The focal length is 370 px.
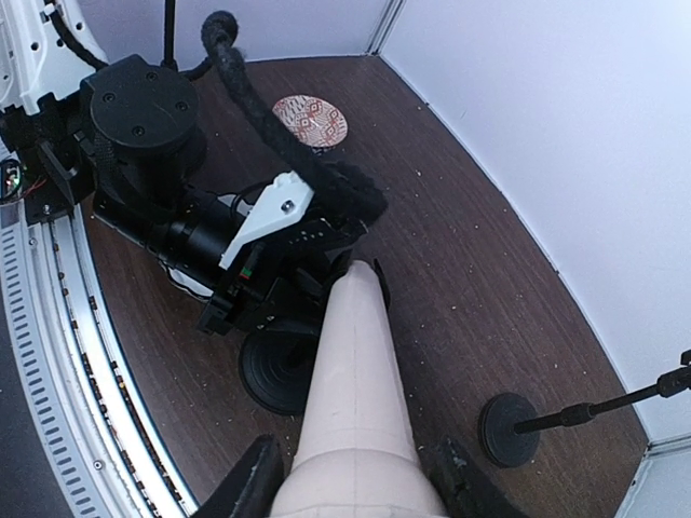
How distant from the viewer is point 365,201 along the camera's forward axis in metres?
0.170

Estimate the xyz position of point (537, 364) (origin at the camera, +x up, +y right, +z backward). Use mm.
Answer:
(-174, 299, -520)

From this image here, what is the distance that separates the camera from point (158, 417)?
12.38 inches

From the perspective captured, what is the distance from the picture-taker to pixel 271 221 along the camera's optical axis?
184mm

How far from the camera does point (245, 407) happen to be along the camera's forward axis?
35.4 cm

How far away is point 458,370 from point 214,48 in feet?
1.544

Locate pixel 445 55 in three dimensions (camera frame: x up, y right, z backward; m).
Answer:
(0.447, 0.210, -0.716)

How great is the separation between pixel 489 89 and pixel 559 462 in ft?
2.308

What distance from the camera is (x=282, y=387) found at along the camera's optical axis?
0.369 metres

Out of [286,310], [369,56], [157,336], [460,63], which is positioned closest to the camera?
[286,310]

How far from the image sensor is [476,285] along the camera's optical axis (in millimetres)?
552

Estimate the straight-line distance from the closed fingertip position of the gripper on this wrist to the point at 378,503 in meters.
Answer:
0.036

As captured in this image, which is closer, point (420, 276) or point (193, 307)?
point (193, 307)

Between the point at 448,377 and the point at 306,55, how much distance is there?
2.386 feet

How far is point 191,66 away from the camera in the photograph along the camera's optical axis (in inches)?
23.67

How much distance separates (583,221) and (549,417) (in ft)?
1.316

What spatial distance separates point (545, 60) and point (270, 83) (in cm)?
52.0

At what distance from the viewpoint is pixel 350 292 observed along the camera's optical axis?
20.6cm

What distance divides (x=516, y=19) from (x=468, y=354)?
0.620 metres

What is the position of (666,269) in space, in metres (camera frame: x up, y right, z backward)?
(-0.024, 0.564, -0.486)

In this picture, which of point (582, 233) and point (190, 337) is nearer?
point (190, 337)

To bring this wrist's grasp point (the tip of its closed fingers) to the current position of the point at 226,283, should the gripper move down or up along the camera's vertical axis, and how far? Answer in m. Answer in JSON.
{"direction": "up", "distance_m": 0.038}

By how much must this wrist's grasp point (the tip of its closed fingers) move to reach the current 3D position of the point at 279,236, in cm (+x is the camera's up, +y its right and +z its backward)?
(6.5, -4.0, -10.0)

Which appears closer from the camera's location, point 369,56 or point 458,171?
point 458,171

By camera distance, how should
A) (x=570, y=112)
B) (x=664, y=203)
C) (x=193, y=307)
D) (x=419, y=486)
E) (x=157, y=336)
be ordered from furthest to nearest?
(x=570, y=112) > (x=664, y=203) > (x=193, y=307) > (x=157, y=336) > (x=419, y=486)

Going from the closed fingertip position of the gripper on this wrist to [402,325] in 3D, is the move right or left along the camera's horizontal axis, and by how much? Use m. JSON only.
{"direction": "right", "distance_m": 0.065}

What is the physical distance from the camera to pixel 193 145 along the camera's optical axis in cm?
47.3
